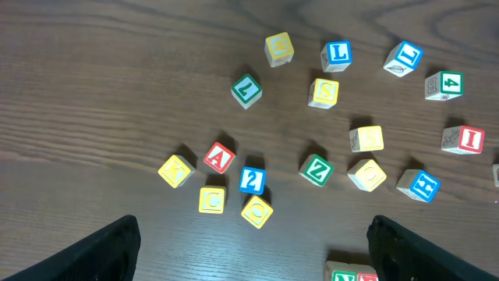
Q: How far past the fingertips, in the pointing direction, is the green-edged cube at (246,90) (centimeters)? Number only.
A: 24.6
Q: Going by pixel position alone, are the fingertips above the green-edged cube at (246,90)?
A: no
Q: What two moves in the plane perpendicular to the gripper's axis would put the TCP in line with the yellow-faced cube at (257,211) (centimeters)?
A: 0.8 right, 14.1 down
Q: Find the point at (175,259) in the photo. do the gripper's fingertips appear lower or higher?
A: higher
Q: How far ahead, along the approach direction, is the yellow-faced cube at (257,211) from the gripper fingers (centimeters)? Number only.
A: 16.8
